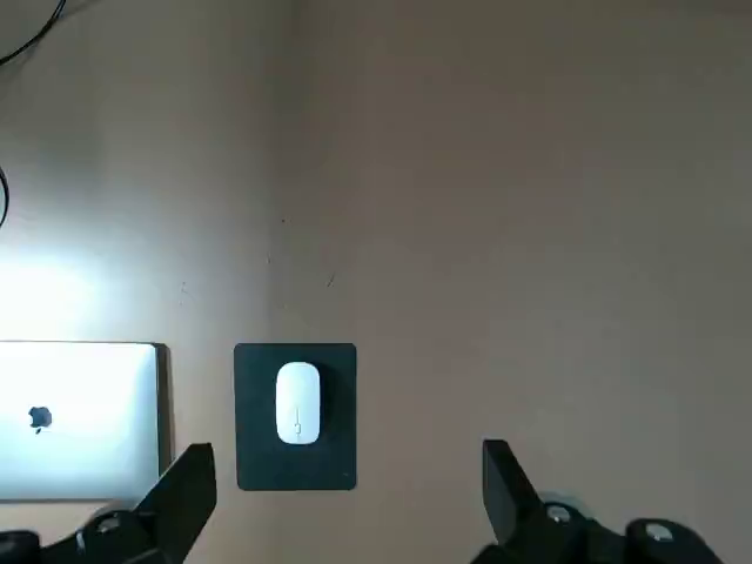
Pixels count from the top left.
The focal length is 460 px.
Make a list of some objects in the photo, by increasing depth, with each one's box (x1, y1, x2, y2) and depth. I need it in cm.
- white computer mouse: [276, 362, 321, 445], 58.2 cm
- silver laptop: [0, 342, 160, 501], 60.3 cm
- black mouse pad: [234, 344, 357, 490], 61.8 cm

